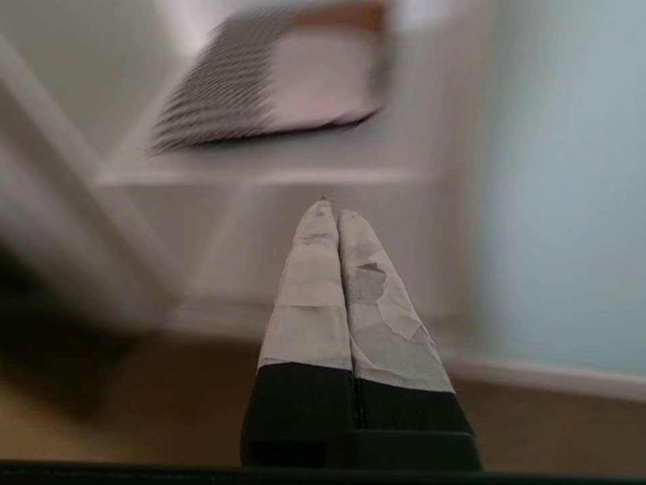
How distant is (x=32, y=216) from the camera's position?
800 mm

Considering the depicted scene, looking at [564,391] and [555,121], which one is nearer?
[555,121]

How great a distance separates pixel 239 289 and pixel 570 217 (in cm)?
83.9

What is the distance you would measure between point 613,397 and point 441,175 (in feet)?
2.218

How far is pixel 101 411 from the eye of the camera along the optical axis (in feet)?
3.682

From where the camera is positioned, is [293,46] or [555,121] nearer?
[555,121]

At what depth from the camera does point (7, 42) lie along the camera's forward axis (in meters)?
0.665

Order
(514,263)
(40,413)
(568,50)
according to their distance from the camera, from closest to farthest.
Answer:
(568,50) < (514,263) < (40,413)

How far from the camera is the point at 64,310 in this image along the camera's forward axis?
1189 mm

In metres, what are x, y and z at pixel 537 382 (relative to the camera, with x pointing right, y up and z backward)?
(0.470, -0.307, -0.976)

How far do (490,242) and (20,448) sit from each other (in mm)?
1236

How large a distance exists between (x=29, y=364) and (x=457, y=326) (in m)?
1.235

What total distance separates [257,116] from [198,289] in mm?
642

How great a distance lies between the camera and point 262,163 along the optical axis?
77.4cm

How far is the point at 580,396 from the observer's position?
0.971 meters

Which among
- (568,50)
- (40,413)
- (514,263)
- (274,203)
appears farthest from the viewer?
(274,203)

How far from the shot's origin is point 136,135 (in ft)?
2.998

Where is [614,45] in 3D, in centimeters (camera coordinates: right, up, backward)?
(25.2, 17.1, -39.0)

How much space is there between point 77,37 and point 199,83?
26.3 cm

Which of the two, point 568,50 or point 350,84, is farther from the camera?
point 350,84

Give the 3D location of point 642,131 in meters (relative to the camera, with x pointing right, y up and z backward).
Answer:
(0.320, 0.111, -0.452)

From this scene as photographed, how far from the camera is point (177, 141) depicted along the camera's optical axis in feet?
2.584

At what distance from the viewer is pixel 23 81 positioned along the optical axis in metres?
0.699
